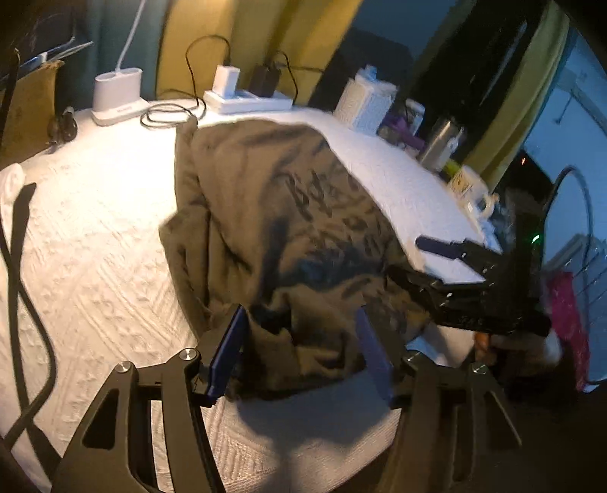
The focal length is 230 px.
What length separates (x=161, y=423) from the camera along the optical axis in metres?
0.091

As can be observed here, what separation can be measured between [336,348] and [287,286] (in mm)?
50

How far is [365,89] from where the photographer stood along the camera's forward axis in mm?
419

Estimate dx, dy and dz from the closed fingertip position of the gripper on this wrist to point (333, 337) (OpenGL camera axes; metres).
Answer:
(0.019, -0.018, -0.004)

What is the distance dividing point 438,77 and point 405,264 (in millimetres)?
987

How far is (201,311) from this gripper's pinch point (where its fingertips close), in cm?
6.4

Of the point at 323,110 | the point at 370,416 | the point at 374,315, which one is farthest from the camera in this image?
the point at 323,110

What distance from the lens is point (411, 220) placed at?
0.325 meters

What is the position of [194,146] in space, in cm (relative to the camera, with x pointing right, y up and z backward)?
(-11.8, 11.4, -21.6)

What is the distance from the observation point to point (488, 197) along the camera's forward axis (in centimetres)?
42.5

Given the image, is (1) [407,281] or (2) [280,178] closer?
(1) [407,281]

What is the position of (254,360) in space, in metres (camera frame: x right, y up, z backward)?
(-0.027, -0.062, -0.119)

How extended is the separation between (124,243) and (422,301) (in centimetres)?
24.6

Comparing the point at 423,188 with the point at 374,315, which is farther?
the point at 423,188

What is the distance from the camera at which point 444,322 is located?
146mm

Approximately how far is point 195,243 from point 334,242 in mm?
103

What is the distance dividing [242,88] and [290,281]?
437 mm

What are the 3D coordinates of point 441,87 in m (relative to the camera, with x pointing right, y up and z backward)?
(0.598, 0.703, -0.681)

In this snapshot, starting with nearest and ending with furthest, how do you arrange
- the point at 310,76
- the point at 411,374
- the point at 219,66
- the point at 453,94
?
1. the point at 411,374
2. the point at 219,66
3. the point at 310,76
4. the point at 453,94

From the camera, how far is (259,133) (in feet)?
0.773

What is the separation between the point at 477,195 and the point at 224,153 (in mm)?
553

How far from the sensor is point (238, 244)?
0.152 meters

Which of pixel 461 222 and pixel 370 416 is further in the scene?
pixel 461 222

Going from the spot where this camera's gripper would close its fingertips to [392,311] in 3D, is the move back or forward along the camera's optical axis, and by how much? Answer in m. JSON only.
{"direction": "forward", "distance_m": 0.044}

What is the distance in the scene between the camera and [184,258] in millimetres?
149

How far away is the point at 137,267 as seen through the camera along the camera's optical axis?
14.4 centimetres

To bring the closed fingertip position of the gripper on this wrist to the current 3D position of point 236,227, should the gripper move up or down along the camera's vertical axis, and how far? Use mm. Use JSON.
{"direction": "up", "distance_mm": 51}
